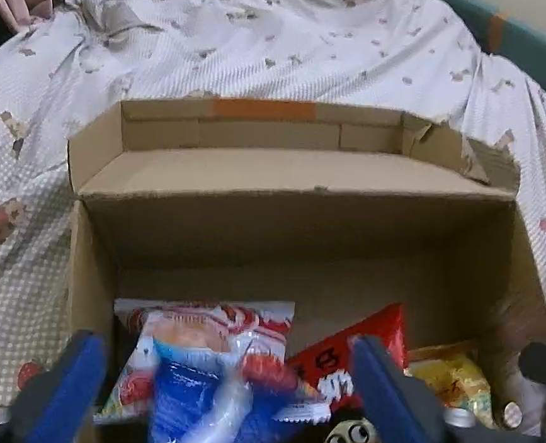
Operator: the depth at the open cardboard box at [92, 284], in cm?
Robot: 18.1 cm
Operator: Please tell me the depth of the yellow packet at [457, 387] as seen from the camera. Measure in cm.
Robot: 22.4 cm
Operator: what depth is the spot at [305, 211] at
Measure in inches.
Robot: 8.5 in
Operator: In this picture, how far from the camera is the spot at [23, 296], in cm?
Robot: 25.9 cm
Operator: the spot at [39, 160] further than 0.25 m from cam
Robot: Yes
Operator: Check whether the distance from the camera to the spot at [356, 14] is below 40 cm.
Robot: No
